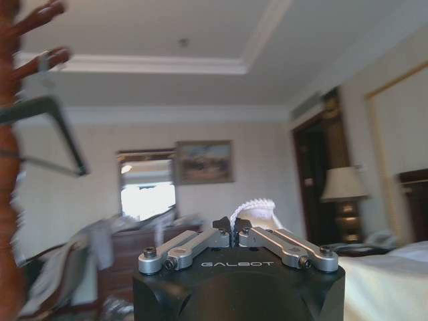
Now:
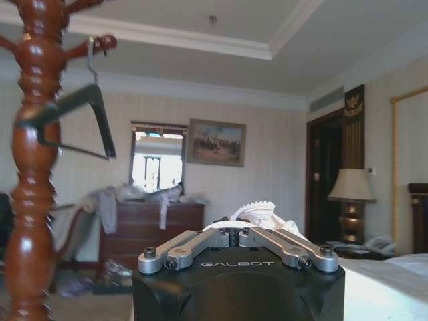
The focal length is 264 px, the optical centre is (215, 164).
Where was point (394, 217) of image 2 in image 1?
[390, 209]
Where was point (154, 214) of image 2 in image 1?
[150, 242]
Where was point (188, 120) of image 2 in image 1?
[174, 143]
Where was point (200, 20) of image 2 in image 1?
[171, 45]
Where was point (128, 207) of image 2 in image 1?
[123, 238]
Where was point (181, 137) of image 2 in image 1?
[170, 161]
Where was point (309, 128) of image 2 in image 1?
[293, 136]
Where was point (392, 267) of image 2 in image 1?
[394, 258]
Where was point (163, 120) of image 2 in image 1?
[149, 146]
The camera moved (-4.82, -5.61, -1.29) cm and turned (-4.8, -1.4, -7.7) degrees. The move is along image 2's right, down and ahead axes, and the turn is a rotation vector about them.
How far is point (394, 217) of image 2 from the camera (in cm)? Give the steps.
Match in image 1: (390, 209)
Lens distortion: small
With the camera's turn undone = (390, 209) rotated by (4.8, 1.4, 7.7) degrees = (391, 211)
Parallax in y = 211 − 217 = -6 px, too small to triangulate
Depth by eye ≈ 235.2 cm
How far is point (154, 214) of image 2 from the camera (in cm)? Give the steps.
Match in image 1: (150, 242)
Lens distortion: small
With the camera's turn undone = (150, 242) rotated by (4.8, 1.4, 7.7) degrees = (150, 209)
Parallax in y = 209 − 214 = -5 px, too small to triangulate
Depth by eye ≈ 299.4 cm
